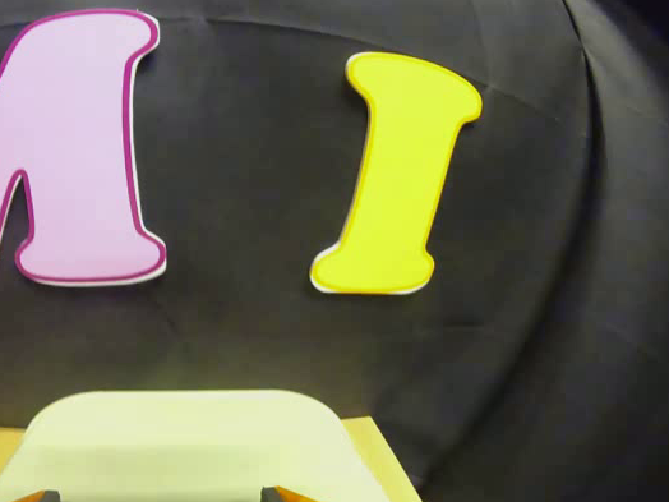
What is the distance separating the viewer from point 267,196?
0.382 meters

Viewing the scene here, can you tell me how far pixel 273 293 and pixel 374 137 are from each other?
21.1 centimetres

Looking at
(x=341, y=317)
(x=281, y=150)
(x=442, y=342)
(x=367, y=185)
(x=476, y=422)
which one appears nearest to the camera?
(x=281, y=150)

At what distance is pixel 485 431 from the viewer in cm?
64.5

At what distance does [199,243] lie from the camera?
0.375 metres

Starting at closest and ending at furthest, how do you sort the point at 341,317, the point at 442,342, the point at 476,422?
the point at 341,317
the point at 442,342
the point at 476,422

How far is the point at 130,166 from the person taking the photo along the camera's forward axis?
12.47 inches

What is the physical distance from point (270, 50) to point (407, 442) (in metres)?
0.674

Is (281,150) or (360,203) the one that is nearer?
(281,150)

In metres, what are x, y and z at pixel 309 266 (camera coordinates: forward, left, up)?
(0.433, 0.026, -0.018)

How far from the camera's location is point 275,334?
1.502ft

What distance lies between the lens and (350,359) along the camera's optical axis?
52.0 cm

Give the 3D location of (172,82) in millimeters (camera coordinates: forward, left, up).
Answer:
(306, 117, 167)

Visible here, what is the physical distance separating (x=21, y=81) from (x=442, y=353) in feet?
2.007

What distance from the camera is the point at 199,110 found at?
1.067 ft

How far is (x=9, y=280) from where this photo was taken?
30.6cm

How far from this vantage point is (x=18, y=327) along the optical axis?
0.331 meters

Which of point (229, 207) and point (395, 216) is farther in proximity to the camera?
point (395, 216)

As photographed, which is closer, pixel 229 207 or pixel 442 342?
pixel 229 207

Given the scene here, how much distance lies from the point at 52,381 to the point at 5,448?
0.194 m

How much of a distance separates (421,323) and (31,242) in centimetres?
46.7

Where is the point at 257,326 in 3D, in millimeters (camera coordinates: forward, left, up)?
(444, 85, -94)

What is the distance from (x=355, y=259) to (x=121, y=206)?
0.245m
